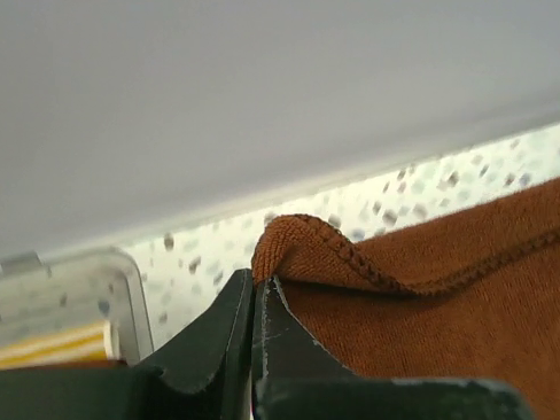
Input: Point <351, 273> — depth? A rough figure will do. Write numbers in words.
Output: one hundred fifty-six millimetres
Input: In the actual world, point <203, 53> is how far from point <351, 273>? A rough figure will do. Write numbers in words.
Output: three hundred thirty-two millimetres
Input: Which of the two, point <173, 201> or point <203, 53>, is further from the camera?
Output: point <173, 201>
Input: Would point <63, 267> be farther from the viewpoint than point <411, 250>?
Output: yes
